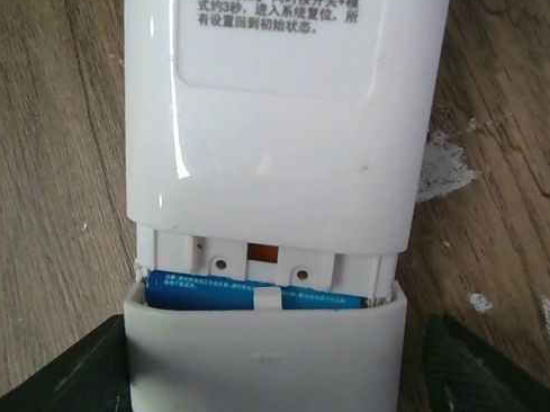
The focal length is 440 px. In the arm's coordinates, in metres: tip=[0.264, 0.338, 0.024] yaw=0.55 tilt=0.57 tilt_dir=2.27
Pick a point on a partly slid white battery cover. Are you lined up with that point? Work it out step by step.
Partly slid white battery cover: at (261, 375)
Spot straight below the gripper: (300, 342)
Error right in the image ~ -0.006 m
Error up in the image ~ -0.002 m
Image right, in the arm's axes = (cos(yaw), sin(yaw)) = (cos(0.55), sin(0.55)) = (0.853, 0.523)
Image up, in the arm's axes = (-sin(yaw), cos(yaw)) = (-0.523, 0.853)
Move = error right * image right + error up * image up = -0.006 * (0.853, 0.523) + (-0.002) * (-0.523, 0.853) = (-0.004, -0.005) m
New position = tip + move = (0.264, 0.338) + (-0.004, -0.005) = (0.260, 0.333) m
Distance to move = sqrt((-0.004)**2 + (-0.005)**2) = 0.006 m
Lined up (within 0.02 m)? 0.006 < 0.02, so yes
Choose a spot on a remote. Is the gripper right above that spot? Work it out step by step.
Remote: at (283, 16)
Spot straight below the gripper: (300, 342)
Error right in the image ~ 0.000 m
Error up in the image ~ 0.056 m
Image right, in the arm's axes = (cos(yaw), sin(yaw)) = (cos(0.55), sin(0.55)) = (0.853, 0.523)
Image up, in the arm's axes = (-sin(yaw), cos(yaw)) = (-0.523, 0.853)
Move = error right * image right + error up * image up = 0.000 * (0.853, 0.523) + 0.056 * (-0.523, 0.853) = (-0.029, 0.048) m
New position = tip + move = (0.264, 0.338) + (-0.029, 0.048) = (0.235, 0.386) m
Distance to move = sqrt((-0.029)**2 + 0.048**2) = 0.056 m
Lined up (within 0.02 m)? 0.056 >= 0.02, so no
